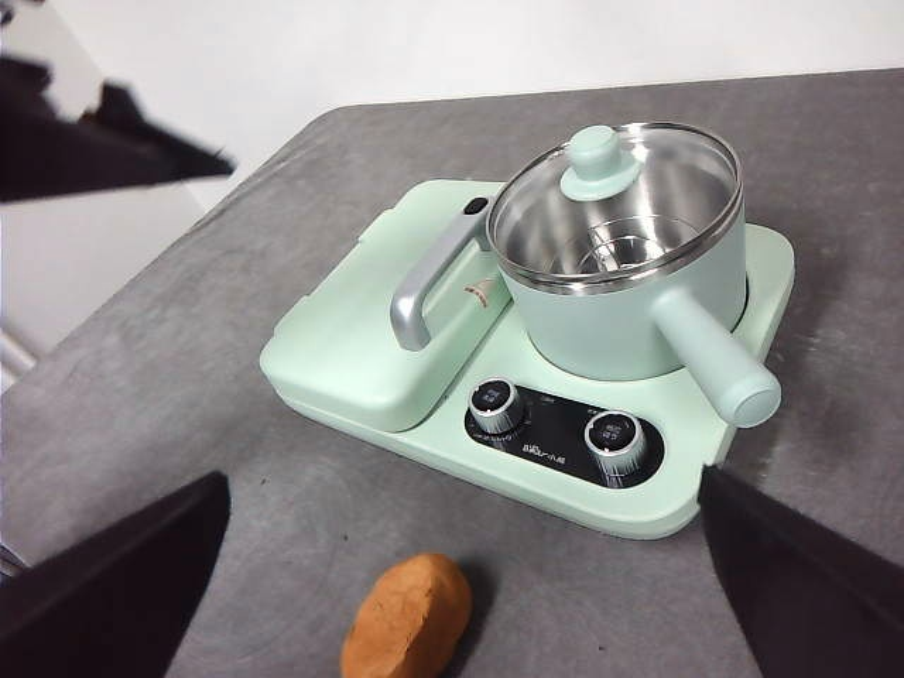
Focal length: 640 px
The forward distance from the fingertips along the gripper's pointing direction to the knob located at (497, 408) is 26.2 centimeters.
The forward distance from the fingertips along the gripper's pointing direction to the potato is 17.2 centimeters.
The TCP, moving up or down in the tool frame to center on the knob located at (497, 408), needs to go 12.0 centimeters down.
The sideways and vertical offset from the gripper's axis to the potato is 3.0 centimeters left and 20.8 centimeters down.
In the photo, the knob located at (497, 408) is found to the right of the gripper.
